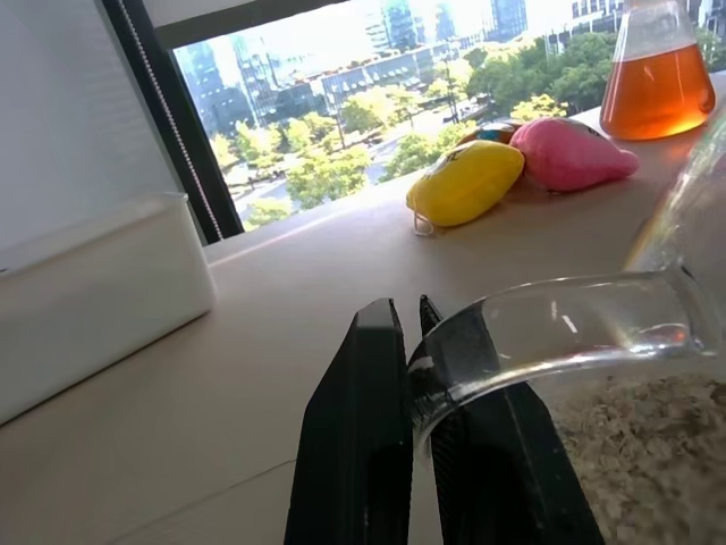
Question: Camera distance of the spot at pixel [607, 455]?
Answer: 127mm

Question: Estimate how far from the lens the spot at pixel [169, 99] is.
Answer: 668mm

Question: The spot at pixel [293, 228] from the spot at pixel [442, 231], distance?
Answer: 188mm

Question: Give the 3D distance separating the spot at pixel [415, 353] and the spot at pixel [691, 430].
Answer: 96mm

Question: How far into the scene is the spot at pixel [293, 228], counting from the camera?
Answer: 496mm

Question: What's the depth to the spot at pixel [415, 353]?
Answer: 80mm

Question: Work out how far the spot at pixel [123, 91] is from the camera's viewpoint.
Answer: 666mm

